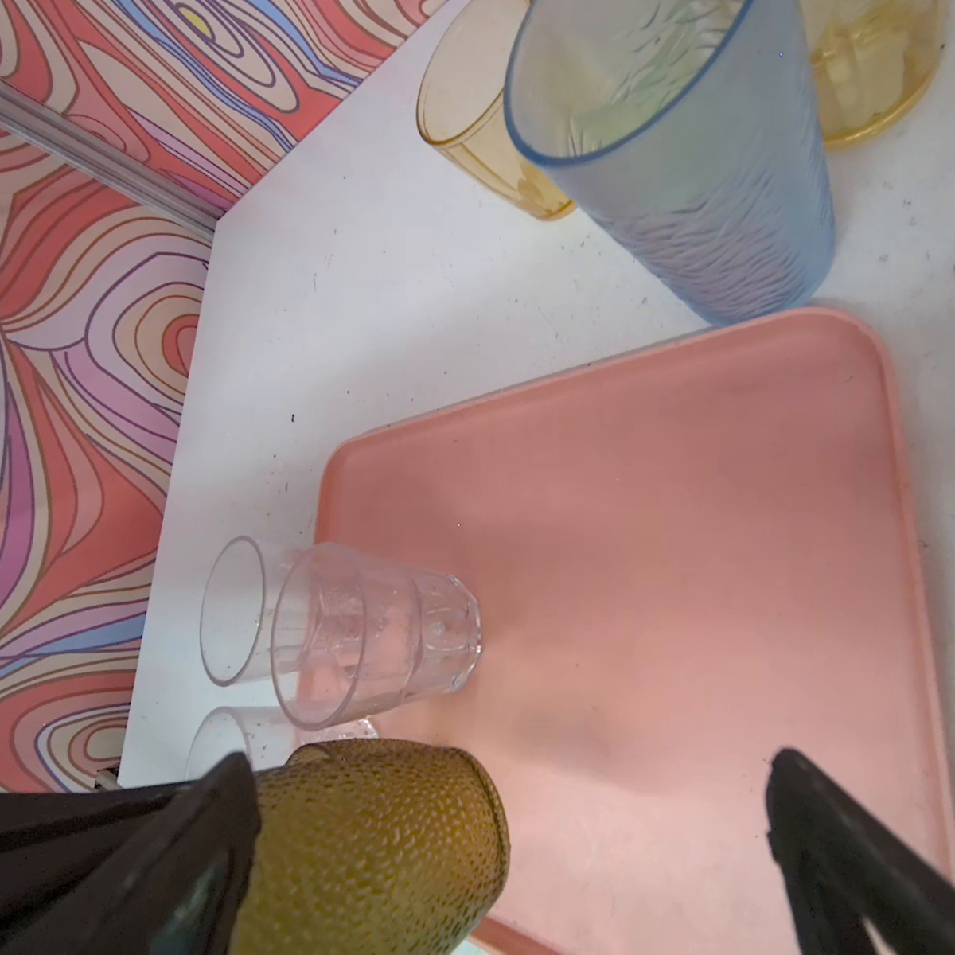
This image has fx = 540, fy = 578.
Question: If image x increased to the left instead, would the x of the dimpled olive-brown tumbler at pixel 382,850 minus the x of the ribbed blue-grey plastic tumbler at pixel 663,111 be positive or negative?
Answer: positive

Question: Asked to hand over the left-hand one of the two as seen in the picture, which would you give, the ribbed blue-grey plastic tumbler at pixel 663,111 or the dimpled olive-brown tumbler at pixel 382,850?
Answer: the dimpled olive-brown tumbler

